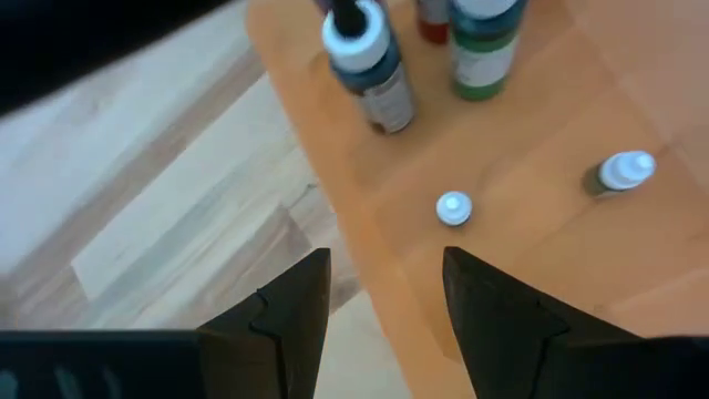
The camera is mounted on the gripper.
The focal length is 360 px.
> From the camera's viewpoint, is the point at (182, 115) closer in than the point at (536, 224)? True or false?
False.
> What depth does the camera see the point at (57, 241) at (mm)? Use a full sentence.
The point at (57, 241) has a depth from the camera of 328 millimeters.
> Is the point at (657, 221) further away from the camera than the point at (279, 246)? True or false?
False.
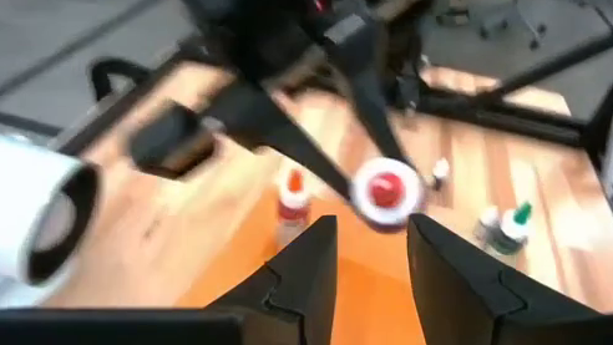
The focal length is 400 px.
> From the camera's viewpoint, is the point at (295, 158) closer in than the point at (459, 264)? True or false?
False.
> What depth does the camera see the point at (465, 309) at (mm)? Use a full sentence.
The point at (465, 309) has a depth from the camera of 66 millimeters.
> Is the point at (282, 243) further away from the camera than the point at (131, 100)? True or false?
False.
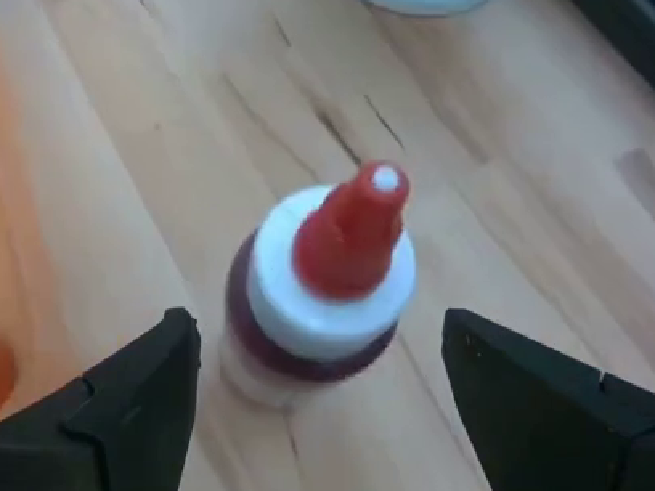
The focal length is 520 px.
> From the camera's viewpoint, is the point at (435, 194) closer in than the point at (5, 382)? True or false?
False.
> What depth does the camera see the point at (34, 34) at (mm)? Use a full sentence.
The point at (34, 34) has a depth from the camera of 201 millimeters.
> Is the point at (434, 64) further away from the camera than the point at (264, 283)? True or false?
True.
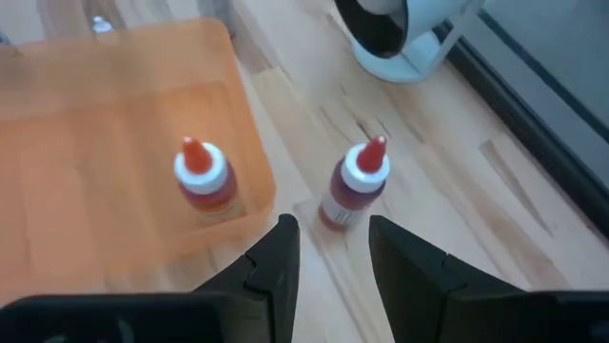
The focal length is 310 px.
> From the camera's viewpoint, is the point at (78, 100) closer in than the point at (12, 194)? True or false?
False.
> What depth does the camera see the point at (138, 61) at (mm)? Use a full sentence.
The point at (138, 61) has a depth from the camera of 280 millimeters.
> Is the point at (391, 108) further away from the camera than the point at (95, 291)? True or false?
True.
